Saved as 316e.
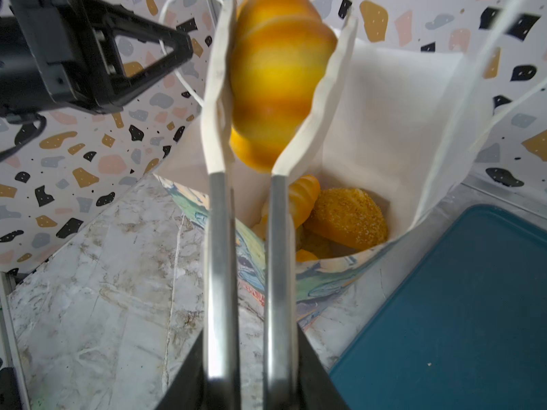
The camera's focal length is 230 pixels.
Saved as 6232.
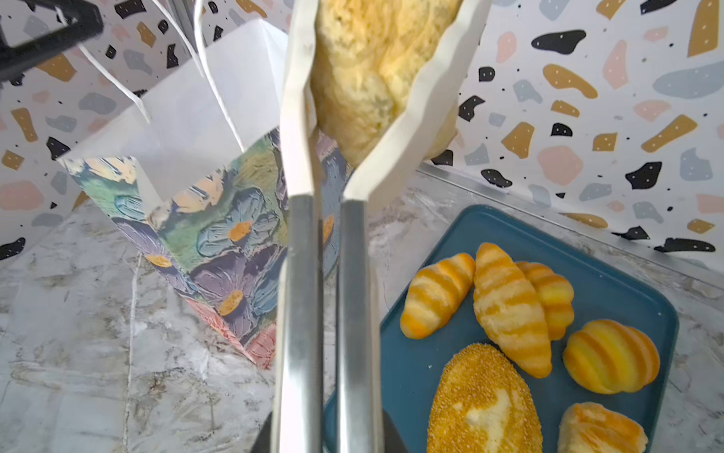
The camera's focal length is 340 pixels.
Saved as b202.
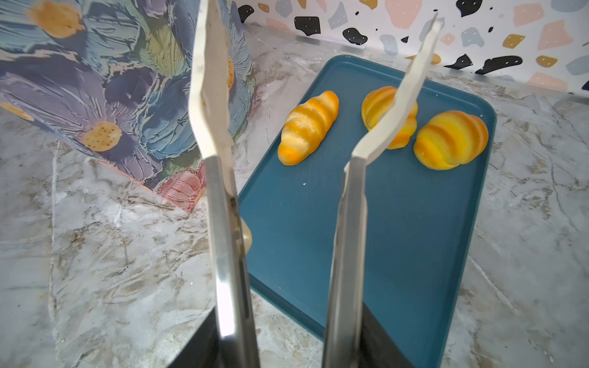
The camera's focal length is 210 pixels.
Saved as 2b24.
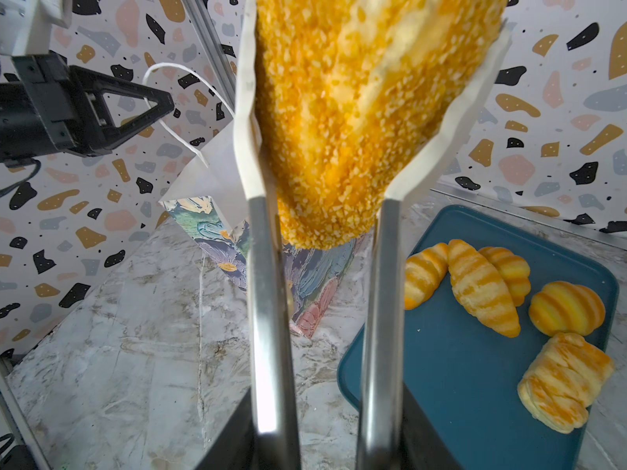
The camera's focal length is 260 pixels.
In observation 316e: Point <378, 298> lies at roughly 0.34 metres from the camera.
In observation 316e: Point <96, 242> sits 0.45 metres from the camera.
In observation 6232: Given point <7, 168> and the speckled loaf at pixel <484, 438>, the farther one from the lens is point <7, 168>.
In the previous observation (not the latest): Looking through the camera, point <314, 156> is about 0.30 metres away.
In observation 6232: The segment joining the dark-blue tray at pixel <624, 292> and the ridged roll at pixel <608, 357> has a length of 0.13 metres.
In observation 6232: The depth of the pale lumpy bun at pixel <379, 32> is 0.11 metres.
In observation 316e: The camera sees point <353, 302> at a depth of 0.35 metres.
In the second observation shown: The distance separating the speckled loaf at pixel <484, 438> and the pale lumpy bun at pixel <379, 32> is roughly 0.32 metres.
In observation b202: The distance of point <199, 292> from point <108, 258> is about 0.14 metres.
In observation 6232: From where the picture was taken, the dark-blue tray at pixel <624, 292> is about 0.46 metres away.
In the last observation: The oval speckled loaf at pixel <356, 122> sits 0.08 metres from the camera.
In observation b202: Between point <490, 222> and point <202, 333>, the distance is 0.33 metres.
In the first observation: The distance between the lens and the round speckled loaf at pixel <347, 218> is 0.28 metres.
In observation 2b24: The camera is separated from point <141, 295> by 0.55 metres.
